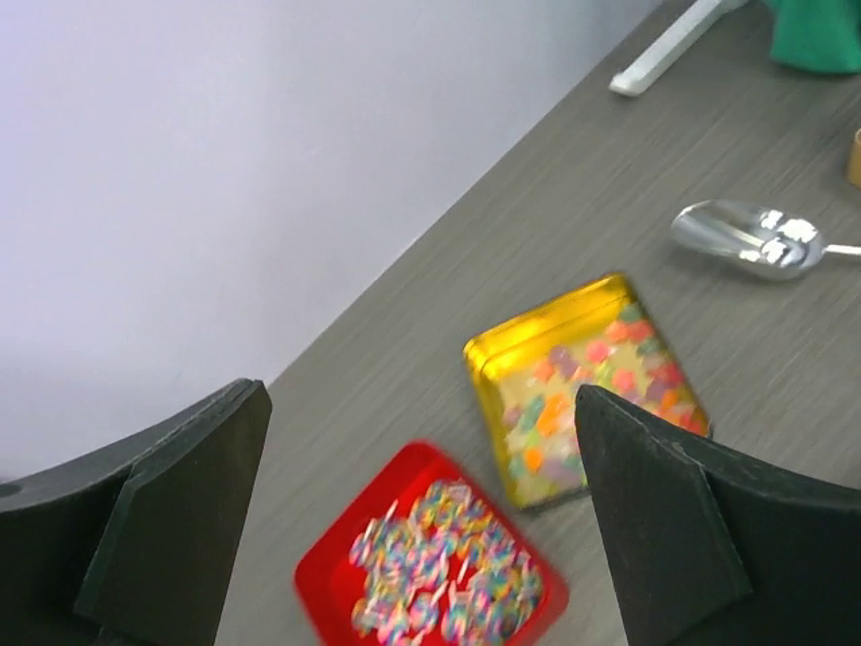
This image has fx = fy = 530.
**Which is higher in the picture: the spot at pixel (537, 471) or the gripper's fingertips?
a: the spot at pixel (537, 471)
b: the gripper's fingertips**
b

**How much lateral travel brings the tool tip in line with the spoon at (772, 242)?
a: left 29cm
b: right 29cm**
b

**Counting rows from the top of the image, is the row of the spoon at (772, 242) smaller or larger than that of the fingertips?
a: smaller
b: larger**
a

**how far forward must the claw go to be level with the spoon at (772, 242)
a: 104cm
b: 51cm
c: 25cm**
c

